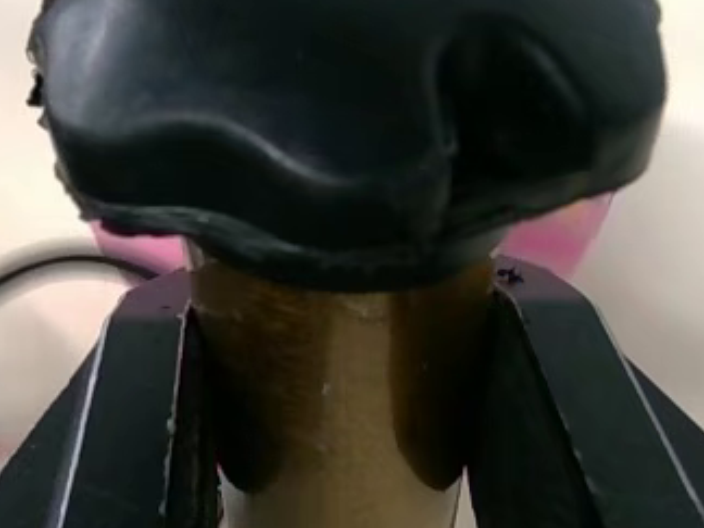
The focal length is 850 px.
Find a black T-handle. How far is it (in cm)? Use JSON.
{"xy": [337, 64], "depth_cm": 5.8}
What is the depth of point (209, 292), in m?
0.073
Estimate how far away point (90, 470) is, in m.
0.063
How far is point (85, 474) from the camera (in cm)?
6.2
